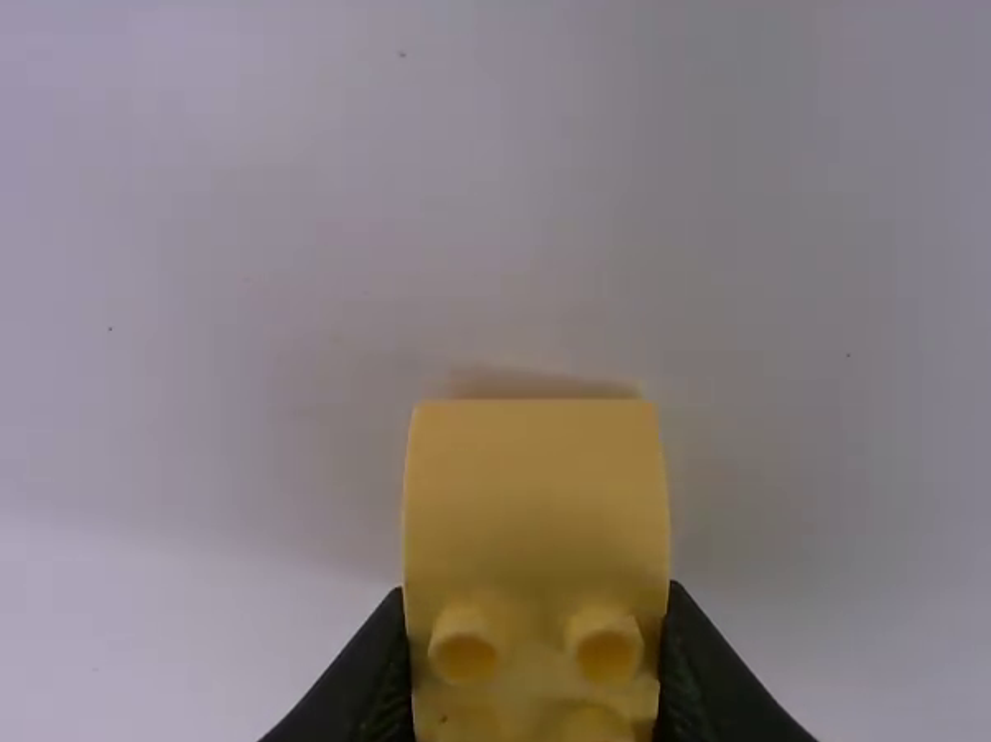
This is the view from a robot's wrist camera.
In gripper coordinates, the vertical delta from the gripper's pointing axis to the pale yellow block @ (x=535, y=512) is 2.6cm up.
